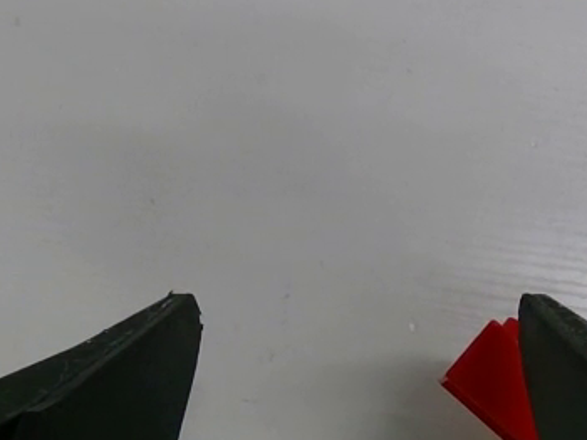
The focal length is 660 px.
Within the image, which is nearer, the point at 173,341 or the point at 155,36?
the point at 173,341

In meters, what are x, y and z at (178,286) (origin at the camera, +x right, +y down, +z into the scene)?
(-0.040, 0.024, 0.240)

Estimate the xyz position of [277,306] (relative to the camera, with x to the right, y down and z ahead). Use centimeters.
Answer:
(-0.5, 3.0, 23.2)

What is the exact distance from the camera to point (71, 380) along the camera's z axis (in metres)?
0.099

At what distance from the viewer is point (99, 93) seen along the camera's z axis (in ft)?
0.878

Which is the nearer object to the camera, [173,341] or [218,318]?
[173,341]

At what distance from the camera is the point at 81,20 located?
0.279 m

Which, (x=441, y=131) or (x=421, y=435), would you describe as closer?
(x=421, y=435)

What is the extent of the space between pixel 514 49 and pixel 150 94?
0.142 meters

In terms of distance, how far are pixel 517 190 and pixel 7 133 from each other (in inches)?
7.68

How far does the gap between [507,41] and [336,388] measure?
14.6 cm

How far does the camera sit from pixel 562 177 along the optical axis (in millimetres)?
229

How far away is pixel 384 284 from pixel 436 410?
4.6cm

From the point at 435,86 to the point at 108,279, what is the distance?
0.459 ft

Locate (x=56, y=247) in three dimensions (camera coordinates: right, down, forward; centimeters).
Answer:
(-8.6, 1.0, 25.1)

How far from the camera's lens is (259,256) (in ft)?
0.781

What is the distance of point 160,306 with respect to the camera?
0.453 feet

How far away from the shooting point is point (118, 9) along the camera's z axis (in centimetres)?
27.8

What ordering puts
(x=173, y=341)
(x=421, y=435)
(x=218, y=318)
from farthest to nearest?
(x=218, y=318)
(x=421, y=435)
(x=173, y=341)

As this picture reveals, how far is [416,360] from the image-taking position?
219 millimetres

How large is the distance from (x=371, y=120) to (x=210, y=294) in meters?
0.087

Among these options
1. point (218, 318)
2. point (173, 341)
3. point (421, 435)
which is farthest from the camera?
point (218, 318)

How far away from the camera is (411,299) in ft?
0.738
